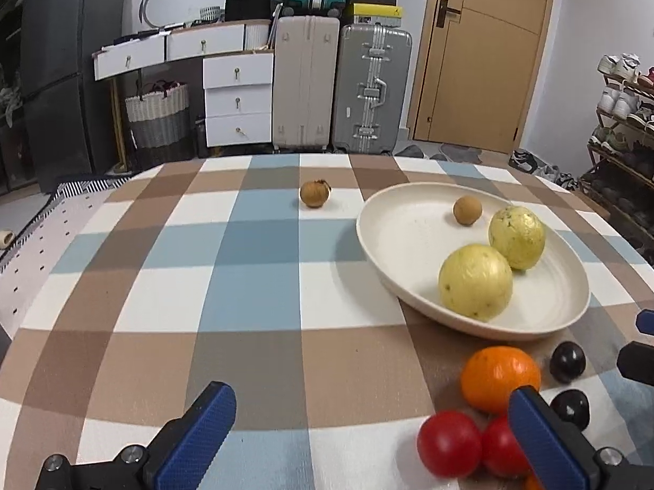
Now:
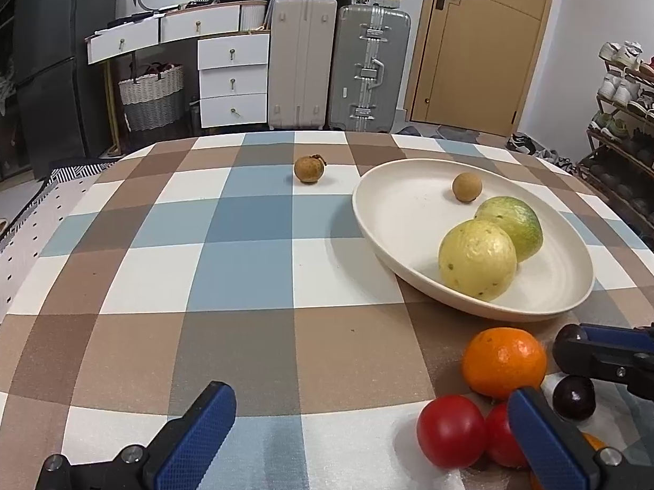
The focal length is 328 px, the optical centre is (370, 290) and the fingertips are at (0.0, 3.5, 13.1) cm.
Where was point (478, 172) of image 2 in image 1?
[478, 195]
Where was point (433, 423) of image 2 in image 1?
[432, 437]
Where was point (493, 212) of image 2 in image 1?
[491, 234]
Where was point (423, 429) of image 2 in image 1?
[423, 443]
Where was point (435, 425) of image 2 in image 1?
[433, 438]
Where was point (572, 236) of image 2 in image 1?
[568, 255]
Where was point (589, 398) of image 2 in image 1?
[583, 411]
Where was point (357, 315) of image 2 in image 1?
[361, 336]
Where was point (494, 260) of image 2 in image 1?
[488, 282]
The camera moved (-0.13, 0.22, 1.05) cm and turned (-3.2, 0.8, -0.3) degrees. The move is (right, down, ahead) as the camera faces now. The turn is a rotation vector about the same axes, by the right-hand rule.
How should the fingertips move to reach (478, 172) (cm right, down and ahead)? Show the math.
Same point in image 1: (478, 195)
Lens distortion: too large to triangulate
Estimated depth ≈ 30.0 cm
Right of the camera ≈ 10.8 cm
Down from the camera ≈ -11.8 cm
Offset = (right, down, depth) − fingertips = (10.8, -11.8, 30.0) − (0.0, 3.5, 13.1) = (10.8, -15.3, 16.9) cm
Between the fingers? no
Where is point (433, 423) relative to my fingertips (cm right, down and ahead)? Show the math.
Same point in image 1: (432, 437)
Lens distortion: too large to triangulate
Estimated depth ≈ 12.0 cm
Right of the camera ≈ 2.5 cm
Down from the camera ≈ 5.3 cm
Offset = (right, down, depth) − fingertips = (2.5, 5.3, 12.0) − (0.0, 3.5, 13.1) = (2.5, 1.8, -1.1) cm
Between the fingers? maybe
